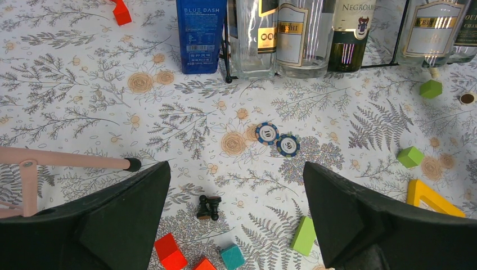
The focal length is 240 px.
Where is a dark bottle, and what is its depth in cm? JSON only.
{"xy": [353, 10], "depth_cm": 36.8}
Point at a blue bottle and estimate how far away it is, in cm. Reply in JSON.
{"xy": [201, 13], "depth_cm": 29.4}
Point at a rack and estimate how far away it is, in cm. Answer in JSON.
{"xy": [225, 56], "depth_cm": 41.1}
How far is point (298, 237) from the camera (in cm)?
34.5
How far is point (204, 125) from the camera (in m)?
0.39
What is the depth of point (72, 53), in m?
0.39
